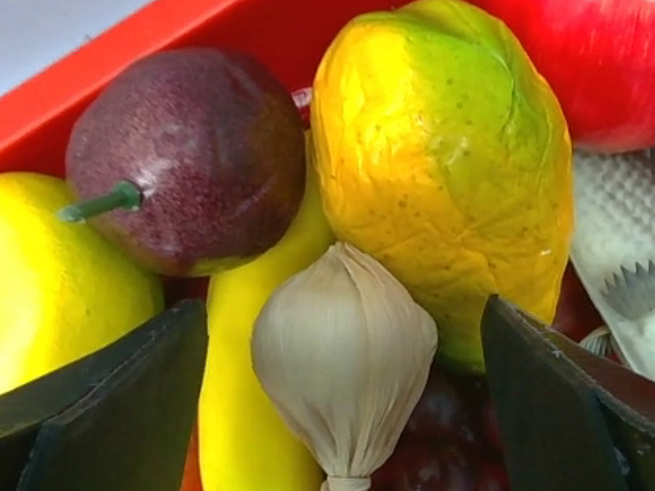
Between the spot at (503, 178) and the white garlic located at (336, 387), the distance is 6 cm.
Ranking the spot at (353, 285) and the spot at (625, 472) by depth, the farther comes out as the spot at (353, 285).
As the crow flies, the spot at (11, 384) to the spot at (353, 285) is 8 cm.
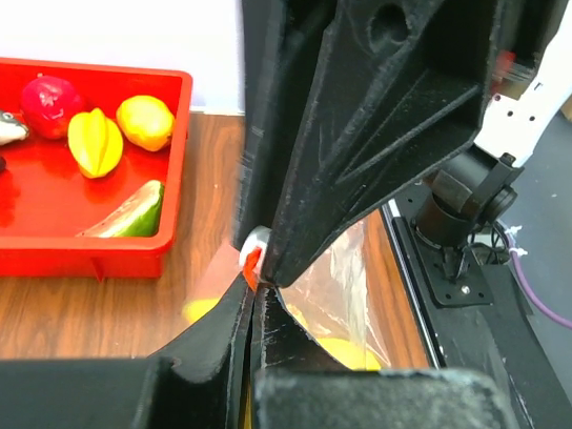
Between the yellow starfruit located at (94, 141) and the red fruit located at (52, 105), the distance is 7 cm.
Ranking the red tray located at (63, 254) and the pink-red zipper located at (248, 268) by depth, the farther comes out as the red tray.
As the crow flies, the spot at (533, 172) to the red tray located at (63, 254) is 64 cm.
